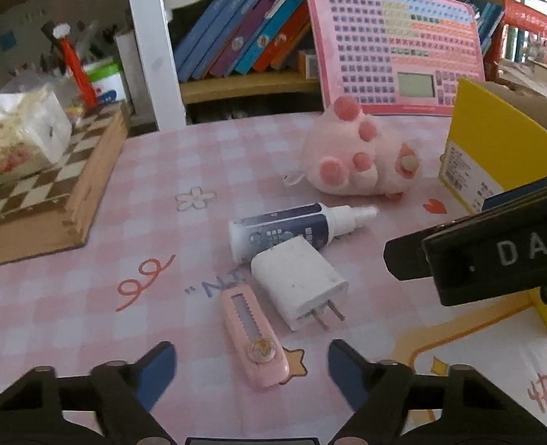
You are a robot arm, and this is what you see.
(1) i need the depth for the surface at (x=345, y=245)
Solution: 26.3 centimetres
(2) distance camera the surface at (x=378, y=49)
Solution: 44.2 centimetres
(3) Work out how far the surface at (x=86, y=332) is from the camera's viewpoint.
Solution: 20.5 centimetres
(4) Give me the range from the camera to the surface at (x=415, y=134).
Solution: 42.2 centimetres
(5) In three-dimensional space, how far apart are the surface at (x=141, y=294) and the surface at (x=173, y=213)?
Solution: 9.5 centimetres
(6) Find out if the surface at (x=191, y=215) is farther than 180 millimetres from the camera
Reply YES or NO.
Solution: YES
